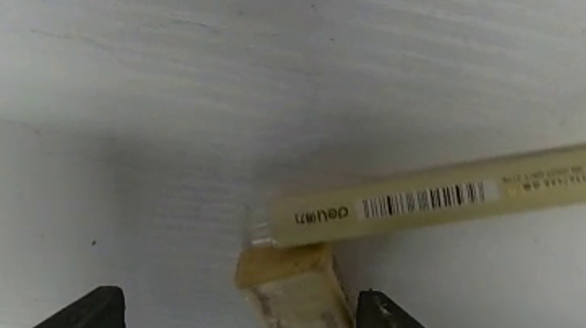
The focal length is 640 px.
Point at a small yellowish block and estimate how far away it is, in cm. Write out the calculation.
Position in the image: (297, 306)
Opposite edges: (259, 316), (342, 290)
Size in pixels = sqrt((342 - 259)^2 + (316 - 290)^2) = 87 px
Actual size: about 2.1 cm
Depth = focal length * actual size / size in pixels = 640 * 2.1 / 87 = 15.4 cm
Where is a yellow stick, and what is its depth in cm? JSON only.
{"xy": [515, 180], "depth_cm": 13.1}
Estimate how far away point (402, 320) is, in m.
0.118
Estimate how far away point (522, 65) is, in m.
0.123
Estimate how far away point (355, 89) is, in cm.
12.9
